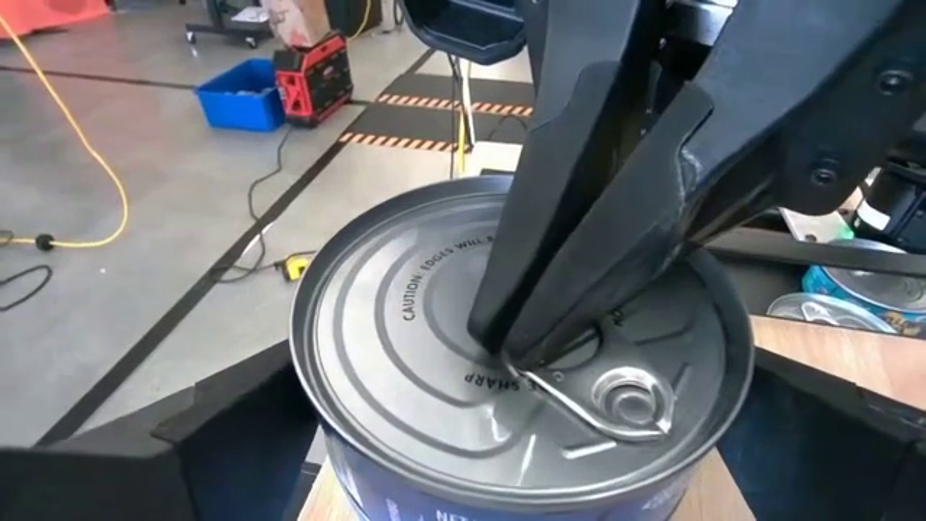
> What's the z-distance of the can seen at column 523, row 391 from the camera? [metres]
0.083m
